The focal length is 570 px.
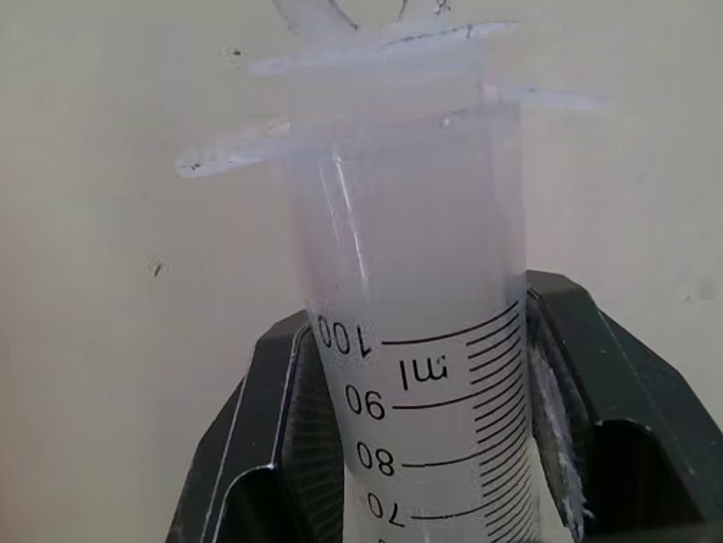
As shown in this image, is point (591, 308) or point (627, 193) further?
point (627, 193)

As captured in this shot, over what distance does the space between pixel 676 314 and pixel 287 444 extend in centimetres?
9.7

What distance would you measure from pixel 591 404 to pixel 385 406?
2.7cm

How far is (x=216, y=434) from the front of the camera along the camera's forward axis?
0.221 ft

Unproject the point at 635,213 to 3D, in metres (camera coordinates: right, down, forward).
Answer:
(0.059, -0.012, 0.121)

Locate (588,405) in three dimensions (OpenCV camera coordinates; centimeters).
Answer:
(2.5, 1.5, 6.2)

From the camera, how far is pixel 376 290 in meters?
0.072

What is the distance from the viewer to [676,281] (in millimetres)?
122

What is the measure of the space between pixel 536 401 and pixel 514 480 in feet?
0.045

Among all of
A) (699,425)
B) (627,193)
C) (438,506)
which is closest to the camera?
(699,425)

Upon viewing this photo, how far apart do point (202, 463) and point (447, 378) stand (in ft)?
0.105

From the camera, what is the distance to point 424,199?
0.226 feet

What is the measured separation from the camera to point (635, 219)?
0.121 meters

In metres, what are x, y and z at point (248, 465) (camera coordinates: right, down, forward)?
(-0.012, 0.021, 0.063)

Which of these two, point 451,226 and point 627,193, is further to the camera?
point 627,193

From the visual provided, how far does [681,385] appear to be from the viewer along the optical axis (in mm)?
64

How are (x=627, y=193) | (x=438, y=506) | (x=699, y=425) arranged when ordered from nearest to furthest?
(x=699, y=425)
(x=438, y=506)
(x=627, y=193)

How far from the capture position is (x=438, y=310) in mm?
72

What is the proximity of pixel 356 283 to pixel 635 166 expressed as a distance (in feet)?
0.258

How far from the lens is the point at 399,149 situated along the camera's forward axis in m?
0.068

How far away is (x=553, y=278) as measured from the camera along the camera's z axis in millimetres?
81

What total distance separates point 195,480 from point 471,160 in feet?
0.160

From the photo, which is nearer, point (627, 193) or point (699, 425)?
point (699, 425)
